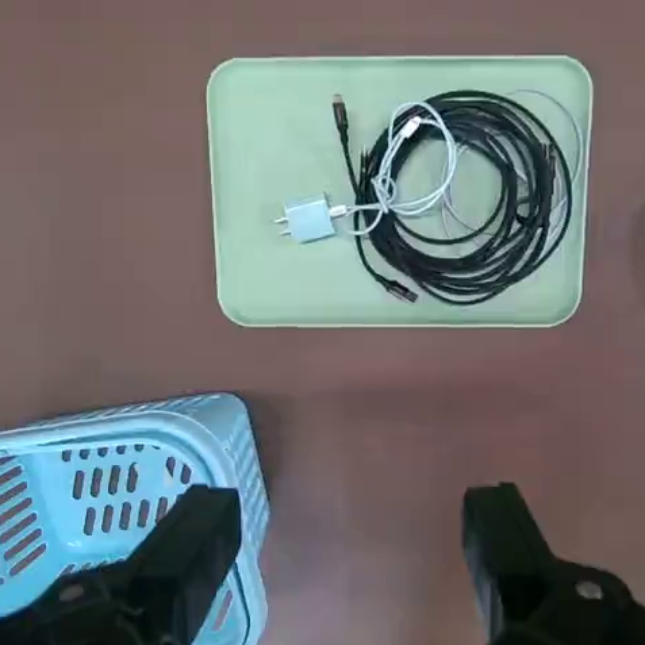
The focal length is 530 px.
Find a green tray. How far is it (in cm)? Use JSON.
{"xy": [263, 188], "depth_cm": 53.7}
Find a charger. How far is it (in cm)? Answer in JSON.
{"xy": [308, 218], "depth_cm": 53.9}
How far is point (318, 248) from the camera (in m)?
0.547
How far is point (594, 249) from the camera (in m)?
0.540
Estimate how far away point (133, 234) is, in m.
0.548
